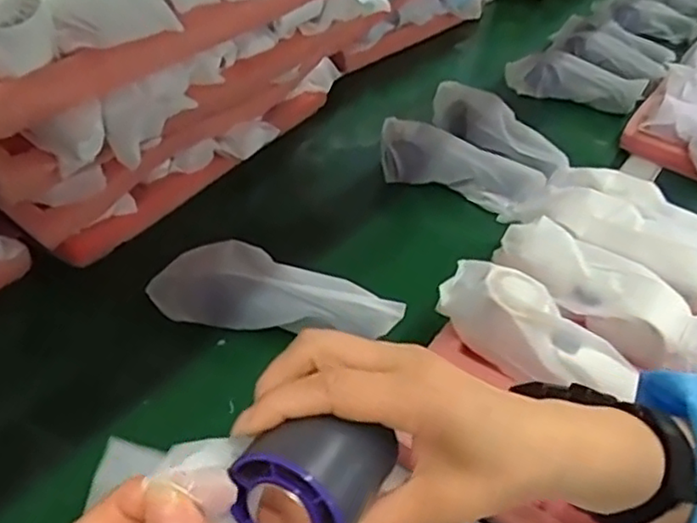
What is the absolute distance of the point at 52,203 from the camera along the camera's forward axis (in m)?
0.563

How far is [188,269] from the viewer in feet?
1.751

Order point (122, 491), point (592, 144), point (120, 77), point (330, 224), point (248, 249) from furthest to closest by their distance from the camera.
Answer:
1. point (592, 144)
2. point (330, 224)
3. point (248, 249)
4. point (120, 77)
5. point (122, 491)

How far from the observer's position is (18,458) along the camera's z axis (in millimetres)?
676

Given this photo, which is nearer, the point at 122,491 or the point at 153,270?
the point at 122,491

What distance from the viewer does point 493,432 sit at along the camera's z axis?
274 mm

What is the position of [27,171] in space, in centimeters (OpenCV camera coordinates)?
(-24.3, -6.9, 50.4)

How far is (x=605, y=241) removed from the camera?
1.928 feet

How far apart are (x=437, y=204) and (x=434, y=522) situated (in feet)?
1.729

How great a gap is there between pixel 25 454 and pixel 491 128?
0.630 metres

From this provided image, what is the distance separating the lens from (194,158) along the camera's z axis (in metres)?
0.687

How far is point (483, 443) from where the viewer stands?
0.271 metres

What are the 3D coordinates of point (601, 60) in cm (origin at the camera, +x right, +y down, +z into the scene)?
(39.2, -31.1, 102.2)

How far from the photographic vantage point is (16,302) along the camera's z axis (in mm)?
685

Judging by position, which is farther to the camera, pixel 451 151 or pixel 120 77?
pixel 451 151

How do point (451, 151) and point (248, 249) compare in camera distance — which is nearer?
point (248, 249)

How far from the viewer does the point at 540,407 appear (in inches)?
12.26

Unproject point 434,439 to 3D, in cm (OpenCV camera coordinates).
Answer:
(3.5, 7.2, 26.8)

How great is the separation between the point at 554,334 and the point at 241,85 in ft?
1.285

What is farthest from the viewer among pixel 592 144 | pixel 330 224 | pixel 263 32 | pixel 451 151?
pixel 592 144

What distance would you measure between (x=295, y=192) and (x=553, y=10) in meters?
0.887

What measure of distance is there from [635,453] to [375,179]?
0.504m

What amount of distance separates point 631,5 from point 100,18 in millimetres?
1063
